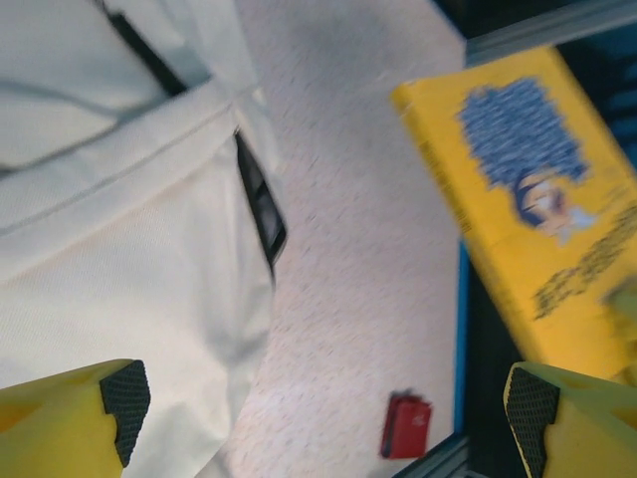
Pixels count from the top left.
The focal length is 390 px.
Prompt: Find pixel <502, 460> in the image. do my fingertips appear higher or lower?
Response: higher

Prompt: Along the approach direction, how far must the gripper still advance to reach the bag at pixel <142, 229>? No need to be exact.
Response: 0.11 m

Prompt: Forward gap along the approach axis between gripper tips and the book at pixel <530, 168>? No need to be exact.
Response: 0.17 m

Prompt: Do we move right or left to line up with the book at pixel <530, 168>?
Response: right

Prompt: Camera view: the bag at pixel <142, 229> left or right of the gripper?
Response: left

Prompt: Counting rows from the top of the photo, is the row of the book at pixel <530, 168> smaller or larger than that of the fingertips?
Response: smaller

